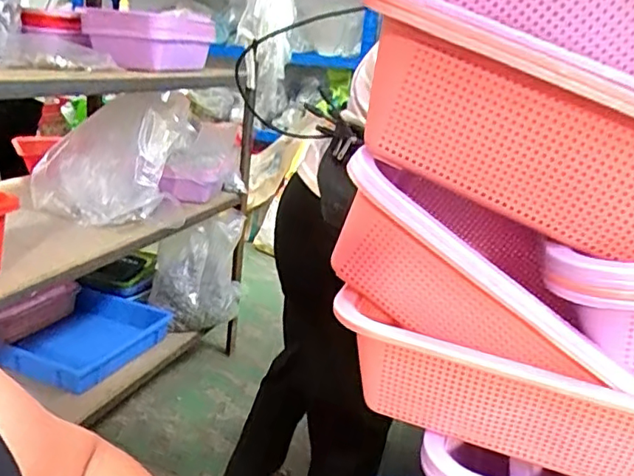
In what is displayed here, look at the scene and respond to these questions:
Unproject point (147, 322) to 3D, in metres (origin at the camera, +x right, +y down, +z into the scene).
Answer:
(-0.469, 0.235, 1.563)

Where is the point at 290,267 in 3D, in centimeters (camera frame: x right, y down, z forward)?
(-4.2, 4.6, 89.4)

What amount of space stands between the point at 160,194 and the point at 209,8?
1.577m

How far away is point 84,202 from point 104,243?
0.139 metres

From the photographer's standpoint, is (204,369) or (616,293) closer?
(616,293)

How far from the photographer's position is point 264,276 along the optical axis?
2.473 meters

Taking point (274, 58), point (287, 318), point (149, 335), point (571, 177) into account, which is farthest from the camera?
point (149, 335)

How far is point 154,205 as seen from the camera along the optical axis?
1.341 metres

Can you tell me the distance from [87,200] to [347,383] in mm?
784

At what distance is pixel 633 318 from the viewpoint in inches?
11.34

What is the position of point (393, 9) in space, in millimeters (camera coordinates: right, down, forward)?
(34, -104, 255)

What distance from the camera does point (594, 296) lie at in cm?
28.5

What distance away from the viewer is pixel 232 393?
1672mm

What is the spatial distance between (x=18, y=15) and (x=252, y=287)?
1.349 m

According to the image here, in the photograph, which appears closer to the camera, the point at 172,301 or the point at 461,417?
the point at 461,417

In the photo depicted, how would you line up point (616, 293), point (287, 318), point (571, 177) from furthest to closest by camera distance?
point (287, 318), point (616, 293), point (571, 177)

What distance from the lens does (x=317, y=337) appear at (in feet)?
3.110

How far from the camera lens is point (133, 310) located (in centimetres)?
159.1

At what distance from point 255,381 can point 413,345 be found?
149.8 cm

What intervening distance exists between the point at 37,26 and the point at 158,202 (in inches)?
17.47

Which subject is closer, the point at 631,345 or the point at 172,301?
the point at 631,345

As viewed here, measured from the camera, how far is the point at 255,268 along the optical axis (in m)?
2.501

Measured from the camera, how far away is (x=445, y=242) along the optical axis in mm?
300
